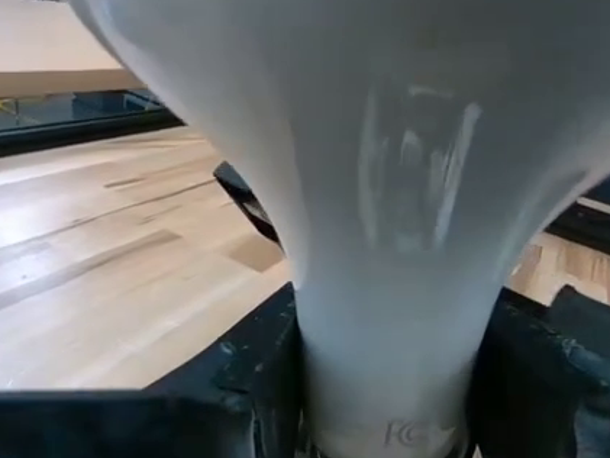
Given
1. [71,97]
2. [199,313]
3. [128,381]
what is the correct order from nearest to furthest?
[128,381], [199,313], [71,97]

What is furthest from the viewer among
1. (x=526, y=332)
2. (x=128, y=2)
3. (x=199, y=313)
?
(x=199, y=313)

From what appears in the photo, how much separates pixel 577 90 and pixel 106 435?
0.055m

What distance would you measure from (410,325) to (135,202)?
36.2 centimetres

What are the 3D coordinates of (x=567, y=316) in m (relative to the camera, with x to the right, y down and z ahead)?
(0.077, 0.026, 0.133)

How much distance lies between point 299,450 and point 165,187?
1.215 feet

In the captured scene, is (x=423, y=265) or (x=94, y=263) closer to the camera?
(x=423, y=265)

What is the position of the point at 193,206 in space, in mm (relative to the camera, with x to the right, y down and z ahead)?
(-95, -19, 406)

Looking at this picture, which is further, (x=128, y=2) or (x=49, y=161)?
(x=49, y=161)

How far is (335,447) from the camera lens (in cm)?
8.3

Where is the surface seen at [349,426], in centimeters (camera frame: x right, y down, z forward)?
(0.8, 3.4, 8.0)

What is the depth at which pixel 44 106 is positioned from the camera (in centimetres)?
50.4

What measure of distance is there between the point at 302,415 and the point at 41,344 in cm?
19.4

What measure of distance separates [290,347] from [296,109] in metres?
0.042

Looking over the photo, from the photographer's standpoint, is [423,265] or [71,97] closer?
[423,265]

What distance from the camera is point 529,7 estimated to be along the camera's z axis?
4.4 cm

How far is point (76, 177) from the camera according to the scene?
412 mm

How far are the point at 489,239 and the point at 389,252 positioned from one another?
0.013 m

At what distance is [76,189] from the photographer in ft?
1.285

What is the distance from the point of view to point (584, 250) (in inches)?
18.92

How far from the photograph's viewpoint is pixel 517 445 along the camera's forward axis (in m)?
0.070

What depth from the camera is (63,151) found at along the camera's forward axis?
462 mm

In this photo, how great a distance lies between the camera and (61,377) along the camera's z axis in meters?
0.218
